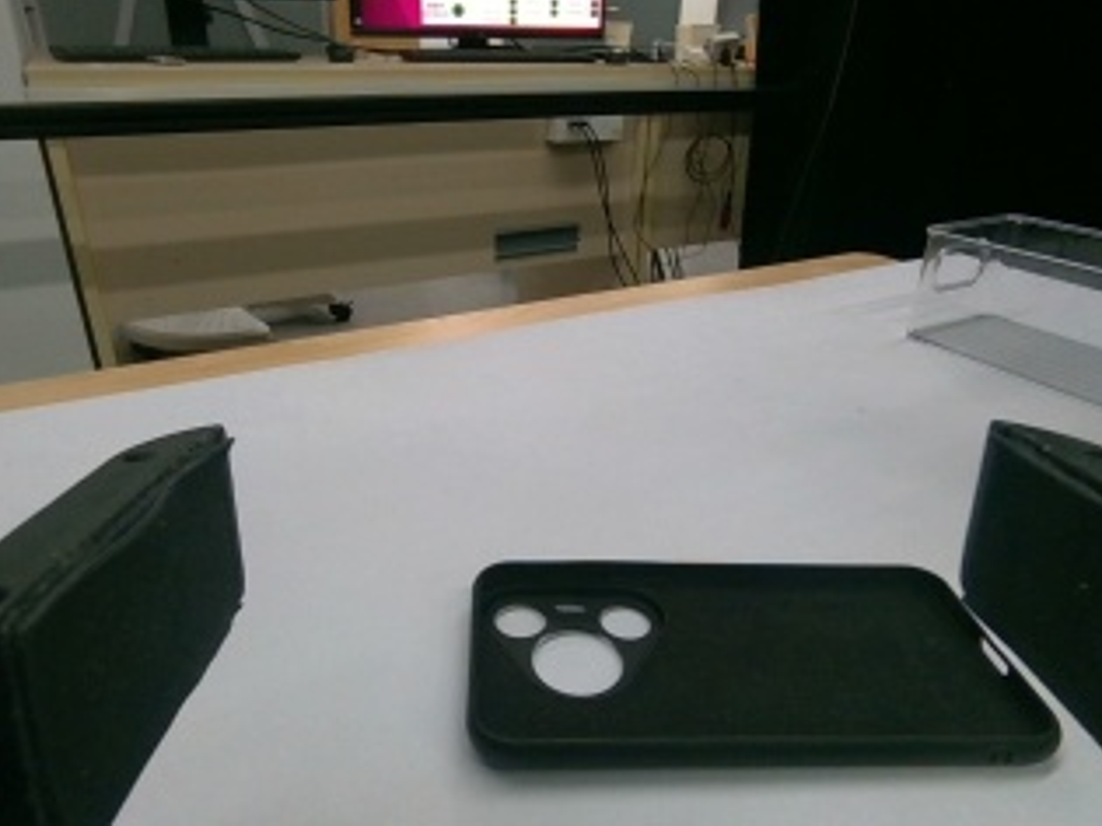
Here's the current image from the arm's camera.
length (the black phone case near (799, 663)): 17.3 centimetres
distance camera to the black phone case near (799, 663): 24.2 centimetres
